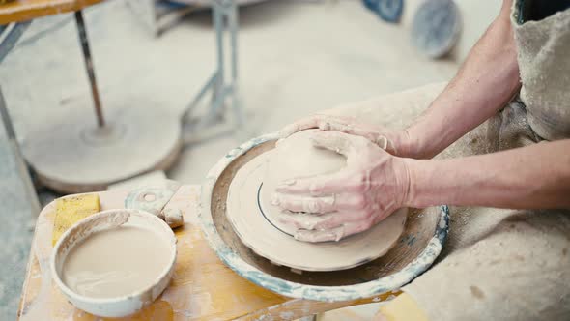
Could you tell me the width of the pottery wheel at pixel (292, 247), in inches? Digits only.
11.6

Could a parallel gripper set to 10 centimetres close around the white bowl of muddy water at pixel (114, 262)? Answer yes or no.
No.

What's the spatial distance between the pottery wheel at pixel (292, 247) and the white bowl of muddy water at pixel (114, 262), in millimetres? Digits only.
316

